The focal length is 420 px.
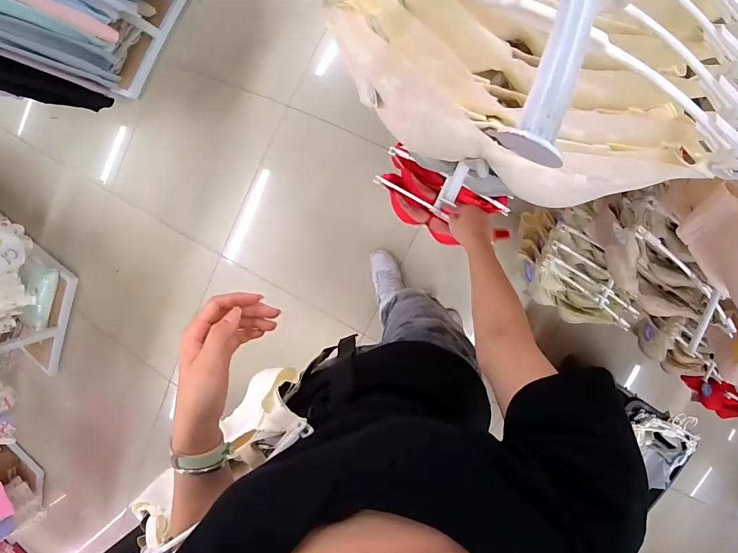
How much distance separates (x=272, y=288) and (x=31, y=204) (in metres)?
1.287

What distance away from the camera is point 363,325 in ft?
4.564

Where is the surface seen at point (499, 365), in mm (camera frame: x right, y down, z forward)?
(138, 92, 420)

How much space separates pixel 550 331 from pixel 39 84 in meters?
1.742

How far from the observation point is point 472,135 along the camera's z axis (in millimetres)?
278

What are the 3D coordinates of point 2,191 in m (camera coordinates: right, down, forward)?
(-1.765, -0.411, 1.439)

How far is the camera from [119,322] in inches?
59.83

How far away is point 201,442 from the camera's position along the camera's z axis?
34.4 centimetres

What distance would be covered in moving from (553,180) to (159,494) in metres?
0.606

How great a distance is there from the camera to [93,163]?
4.919 feet

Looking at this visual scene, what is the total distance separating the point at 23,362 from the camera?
1.562 m

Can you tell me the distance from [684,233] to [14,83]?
1418 mm

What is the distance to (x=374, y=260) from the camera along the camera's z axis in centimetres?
138.6

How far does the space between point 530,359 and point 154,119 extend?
1.530m

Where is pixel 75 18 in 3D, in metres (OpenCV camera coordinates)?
(-0.744, -0.693, 0.751)

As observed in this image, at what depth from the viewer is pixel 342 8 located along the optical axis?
20.2cm

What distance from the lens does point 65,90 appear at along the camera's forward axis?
87.9cm
